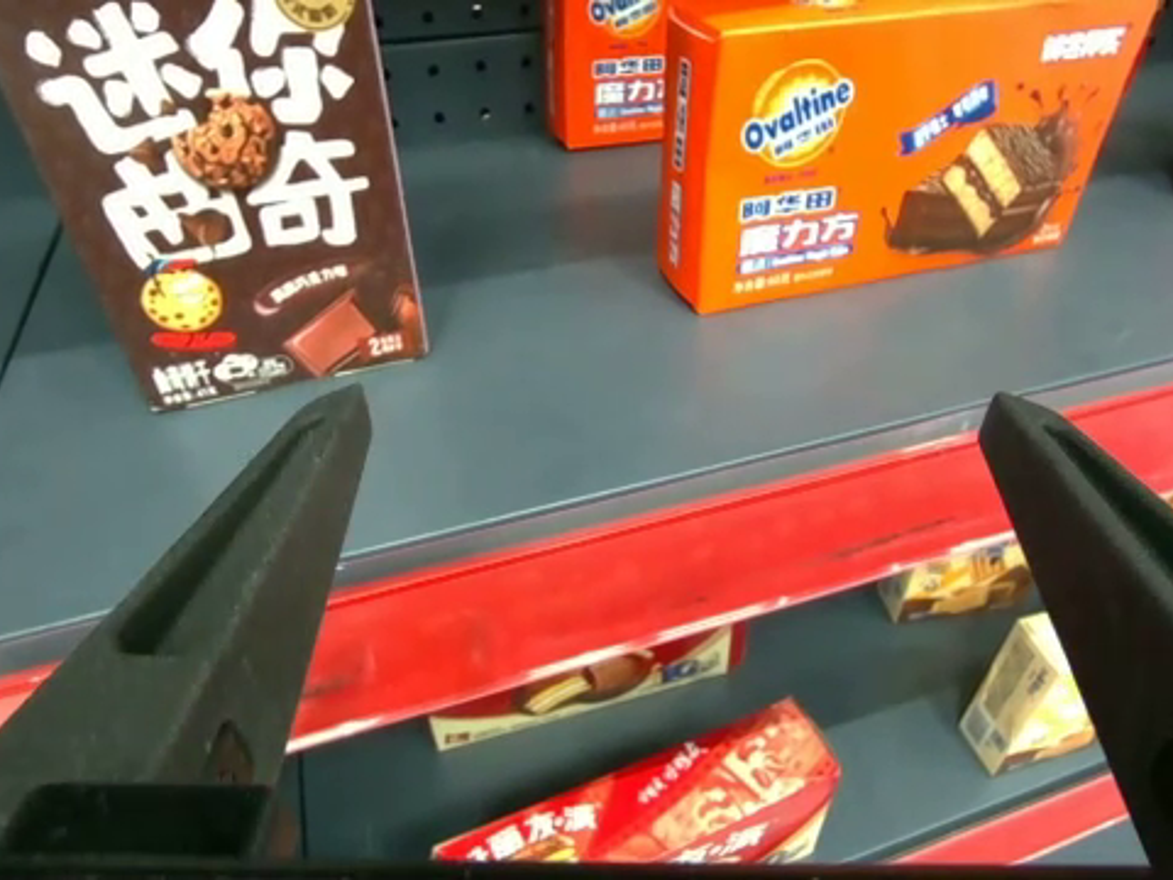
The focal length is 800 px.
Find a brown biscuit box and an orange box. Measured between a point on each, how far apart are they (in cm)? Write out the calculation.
Brown biscuit box: at (201, 196), depth ≈ 22.9 cm
Orange box: at (922, 147), depth ≈ 30.1 cm
Difference across the image ≈ 23.9 cm
Depth difference = 30.1 - 22.9 = 7.2 cm
Total distance = √(difference across the image² + depth difference²) = √(23.9² + 7.2²) = 25.0 cm
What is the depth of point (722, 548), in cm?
24.2
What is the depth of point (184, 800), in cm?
6.1
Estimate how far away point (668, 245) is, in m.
0.317
